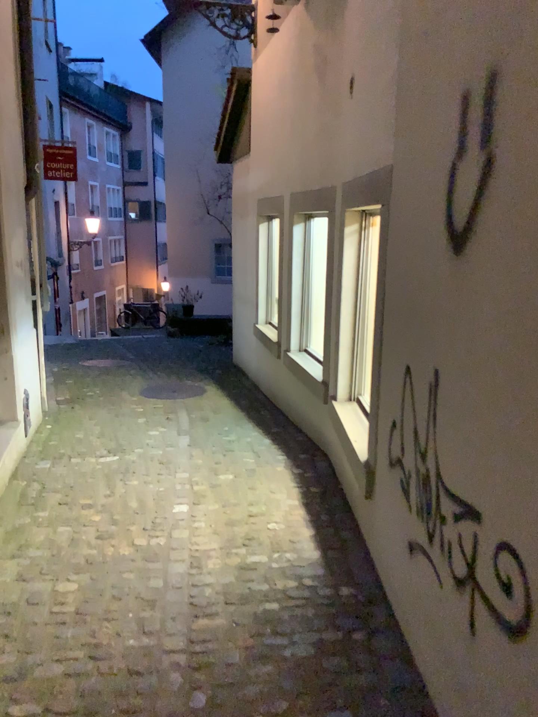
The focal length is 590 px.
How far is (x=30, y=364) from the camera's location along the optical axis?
4.40m

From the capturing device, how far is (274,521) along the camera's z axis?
3029mm

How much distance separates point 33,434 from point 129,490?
138cm

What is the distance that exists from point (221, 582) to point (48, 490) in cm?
148

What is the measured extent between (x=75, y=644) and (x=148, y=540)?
79 centimetres

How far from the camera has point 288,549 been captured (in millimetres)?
2721

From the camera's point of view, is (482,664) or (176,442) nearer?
(482,664)

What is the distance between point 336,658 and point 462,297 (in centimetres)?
126

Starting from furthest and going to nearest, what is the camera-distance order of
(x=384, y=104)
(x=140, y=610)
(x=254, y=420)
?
(x=254, y=420), (x=384, y=104), (x=140, y=610)

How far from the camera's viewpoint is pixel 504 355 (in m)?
1.28

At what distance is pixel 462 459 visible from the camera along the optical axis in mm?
1525

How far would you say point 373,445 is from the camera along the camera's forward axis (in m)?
2.65

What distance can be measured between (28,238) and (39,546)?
258 centimetres

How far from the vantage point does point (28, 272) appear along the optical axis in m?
4.48

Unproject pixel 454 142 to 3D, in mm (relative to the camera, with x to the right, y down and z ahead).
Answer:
(511, -571, 1623)

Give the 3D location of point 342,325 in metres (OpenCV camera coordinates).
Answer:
(0.48, -0.17, 3.82)

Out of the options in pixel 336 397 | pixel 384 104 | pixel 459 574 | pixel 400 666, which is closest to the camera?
pixel 459 574

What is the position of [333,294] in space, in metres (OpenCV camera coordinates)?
(0.44, -0.38, 3.92)

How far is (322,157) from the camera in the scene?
3.86 metres

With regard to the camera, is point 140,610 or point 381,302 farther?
point 381,302

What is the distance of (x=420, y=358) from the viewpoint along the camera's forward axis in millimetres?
1924

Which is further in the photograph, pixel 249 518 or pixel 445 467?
pixel 249 518

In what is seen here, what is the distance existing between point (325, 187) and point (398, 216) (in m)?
1.67
